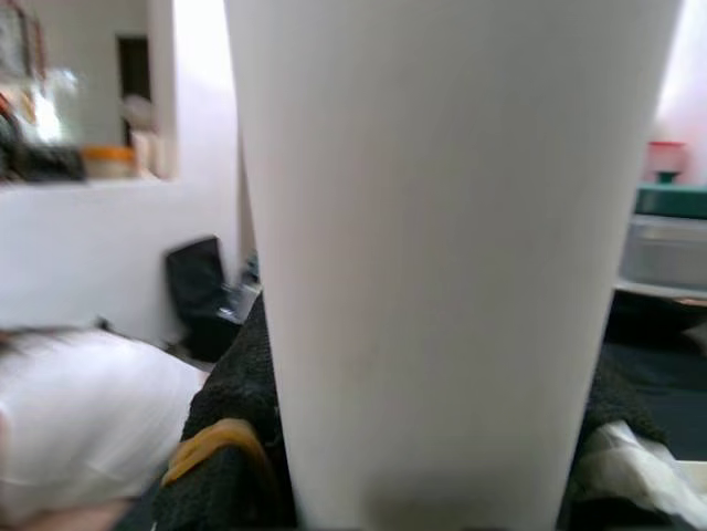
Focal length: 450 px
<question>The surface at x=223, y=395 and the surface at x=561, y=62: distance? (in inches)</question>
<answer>~2 inches</answer>
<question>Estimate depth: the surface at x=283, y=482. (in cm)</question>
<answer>~6 centimetres</answer>
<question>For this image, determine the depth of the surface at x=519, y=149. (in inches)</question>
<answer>~2 inches</answer>
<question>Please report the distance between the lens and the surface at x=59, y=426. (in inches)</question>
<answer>~31 inches</answer>
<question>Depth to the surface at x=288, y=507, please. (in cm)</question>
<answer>~6 centimetres</answer>
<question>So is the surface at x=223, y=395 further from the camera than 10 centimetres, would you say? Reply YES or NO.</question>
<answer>NO</answer>
